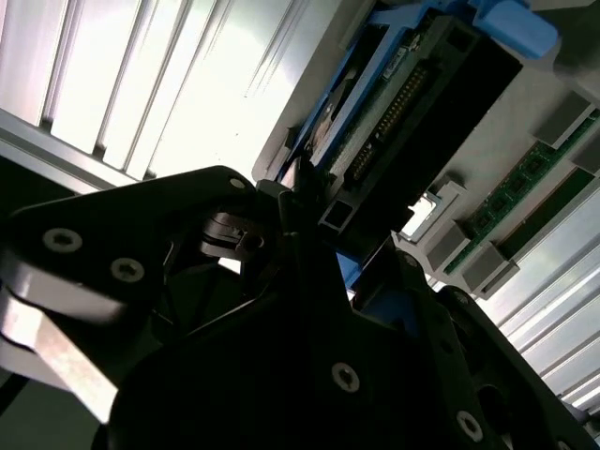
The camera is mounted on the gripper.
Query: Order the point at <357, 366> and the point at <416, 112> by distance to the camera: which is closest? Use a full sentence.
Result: Between the point at <357, 366> and the point at <416, 112>, the one more in the foreground is the point at <357, 366>.
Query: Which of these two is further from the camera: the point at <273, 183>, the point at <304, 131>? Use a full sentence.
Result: In terms of distance to the camera, between the point at <273, 183> and the point at <304, 131> the larger belongs to the point at <304, 131>.
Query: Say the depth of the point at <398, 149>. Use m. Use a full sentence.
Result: Looking through the camera, the point at <398, 149> is about 0.103 m away.
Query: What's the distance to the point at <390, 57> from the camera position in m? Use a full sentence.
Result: The estimated depth of the point at <390, 57> from the camera is 0.124 m.
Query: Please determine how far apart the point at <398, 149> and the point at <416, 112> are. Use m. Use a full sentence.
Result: The point at <398, 149> and the point at <416, 112> sit about 0.011 m from each other.
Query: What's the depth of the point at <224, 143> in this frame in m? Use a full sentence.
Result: Along the camera's viewing axis, the point at <224, 143> is 0.266 m out.
